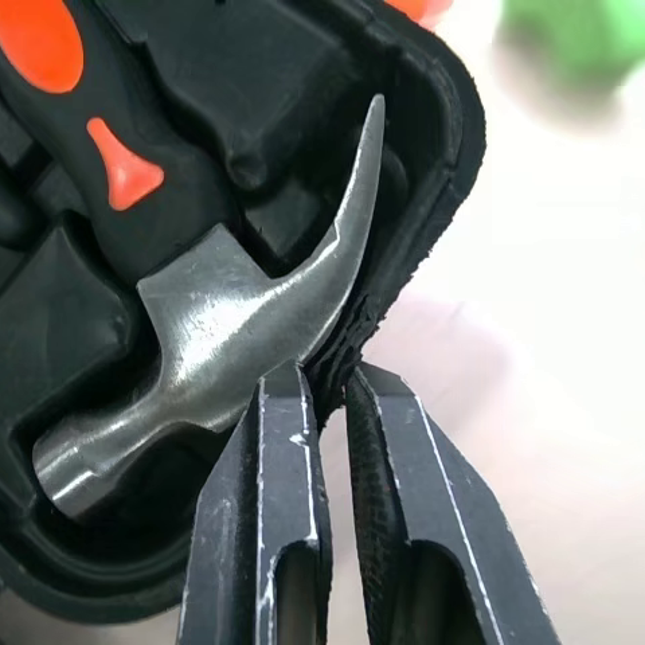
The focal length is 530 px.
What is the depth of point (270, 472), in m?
0.07
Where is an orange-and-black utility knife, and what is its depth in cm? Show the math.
Pixel: (75, 83)
Endpoints: (49, 150), (150, 86)
Size in pixels = √((150 − 49)² + (150 − 86)²) = 120 px
Physical size ≈ 2.6 cm
Distance = focal length × physical size / size in pixels = 530 × 2.6 / 120 = 11.5 cm
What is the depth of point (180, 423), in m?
0.11
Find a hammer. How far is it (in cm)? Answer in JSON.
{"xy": [230, 323], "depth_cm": 10.3}
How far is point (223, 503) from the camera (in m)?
0.06
